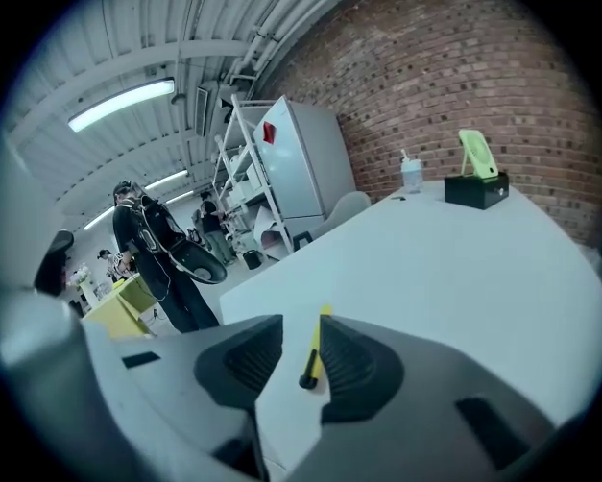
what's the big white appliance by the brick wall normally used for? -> keeping food and drinks cold
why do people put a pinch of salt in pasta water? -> it seasons the pasta while it cooks so it doesn't taste bland.
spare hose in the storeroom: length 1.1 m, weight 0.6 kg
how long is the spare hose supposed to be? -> the spare hose is listed as 1.1 m long.
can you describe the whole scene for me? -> it's an indoor workspace with a brick wall, a pale ribbed ceiling and bright strip lights, seen through a wide round lens. a gripper reaches over a white table with a thin yellow and black object between its fingers, and a cup and a green item on a black box sit farther back. a few people are standing around on the left, near some shelves and a yellow table.
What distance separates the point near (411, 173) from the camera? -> About 52.5 centimeters.
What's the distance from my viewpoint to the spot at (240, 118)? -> About 107.4 centimeters.
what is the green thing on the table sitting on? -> a black box
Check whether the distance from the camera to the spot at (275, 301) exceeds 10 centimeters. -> Yes.
